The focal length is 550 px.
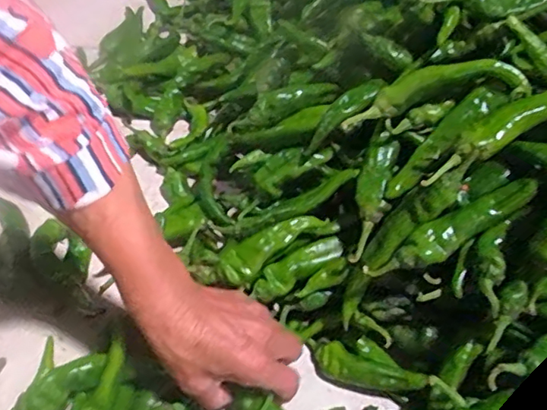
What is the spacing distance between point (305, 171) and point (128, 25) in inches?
18.86

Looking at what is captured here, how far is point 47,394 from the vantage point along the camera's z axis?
433 mm

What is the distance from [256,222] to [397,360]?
0.175 meters

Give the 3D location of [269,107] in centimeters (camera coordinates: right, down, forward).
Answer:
(-0.4, -9.1, 51.9)

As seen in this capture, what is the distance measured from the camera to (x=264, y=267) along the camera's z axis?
0.489 meters

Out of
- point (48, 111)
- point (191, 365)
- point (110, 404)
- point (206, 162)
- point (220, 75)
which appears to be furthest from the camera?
point (220, 75)

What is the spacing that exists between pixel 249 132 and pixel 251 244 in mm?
118

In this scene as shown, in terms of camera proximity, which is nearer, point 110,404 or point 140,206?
point 140,206

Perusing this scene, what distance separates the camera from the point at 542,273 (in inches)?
14.70

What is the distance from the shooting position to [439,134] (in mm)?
451

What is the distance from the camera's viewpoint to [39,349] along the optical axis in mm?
509

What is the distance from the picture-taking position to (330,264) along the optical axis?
0.479 m

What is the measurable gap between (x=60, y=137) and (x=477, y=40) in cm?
32.6

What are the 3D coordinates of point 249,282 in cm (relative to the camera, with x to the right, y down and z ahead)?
(-2.1, 6.9, 48.8)

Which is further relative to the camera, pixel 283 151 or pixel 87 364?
pixel 283 151

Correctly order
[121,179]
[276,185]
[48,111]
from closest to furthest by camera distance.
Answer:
[48,111] → [121,179] → [276,185]

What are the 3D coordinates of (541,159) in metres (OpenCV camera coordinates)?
(0.188, -0.032, 0.394)

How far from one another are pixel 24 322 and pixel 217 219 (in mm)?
210

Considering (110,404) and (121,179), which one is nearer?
(121,179)

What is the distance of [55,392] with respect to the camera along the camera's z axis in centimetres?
43.8

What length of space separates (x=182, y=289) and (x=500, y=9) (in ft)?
1.039

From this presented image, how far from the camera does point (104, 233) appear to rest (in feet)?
1.171

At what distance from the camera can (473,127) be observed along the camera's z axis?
41.4cm
